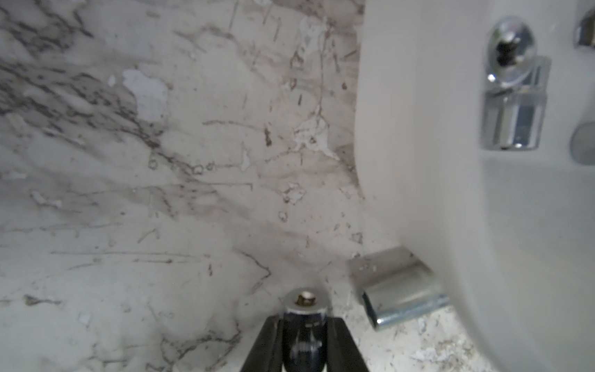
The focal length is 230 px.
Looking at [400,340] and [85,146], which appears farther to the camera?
[400,340]

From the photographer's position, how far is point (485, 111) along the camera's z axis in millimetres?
90

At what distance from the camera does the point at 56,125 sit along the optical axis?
0.266 feet

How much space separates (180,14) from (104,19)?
0.024 meters

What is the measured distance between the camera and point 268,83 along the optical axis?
87 mm

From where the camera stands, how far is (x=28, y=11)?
78 millimetres

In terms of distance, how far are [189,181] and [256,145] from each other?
0.027m

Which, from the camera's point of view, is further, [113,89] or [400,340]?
[400,340]

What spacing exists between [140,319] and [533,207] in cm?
16.9

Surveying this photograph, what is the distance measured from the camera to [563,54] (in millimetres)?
94

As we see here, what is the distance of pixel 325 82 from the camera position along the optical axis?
8.8 centimetres

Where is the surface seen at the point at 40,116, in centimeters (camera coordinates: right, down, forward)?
(-8.5, -2.1, 8.0)

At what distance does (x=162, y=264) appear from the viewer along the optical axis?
89mm

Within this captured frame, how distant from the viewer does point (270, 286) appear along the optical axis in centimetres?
9.4

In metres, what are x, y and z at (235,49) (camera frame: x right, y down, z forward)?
(-0.022, -0.045, 0.085)

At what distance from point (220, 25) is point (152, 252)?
0.080 meters

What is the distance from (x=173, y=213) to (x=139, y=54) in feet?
0.170

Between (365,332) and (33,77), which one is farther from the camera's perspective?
(365,332)

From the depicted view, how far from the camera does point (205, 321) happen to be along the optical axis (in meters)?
0.093

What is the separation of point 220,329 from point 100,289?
0.152ft

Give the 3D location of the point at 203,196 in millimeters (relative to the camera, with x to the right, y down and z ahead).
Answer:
(-35, 4, 88)
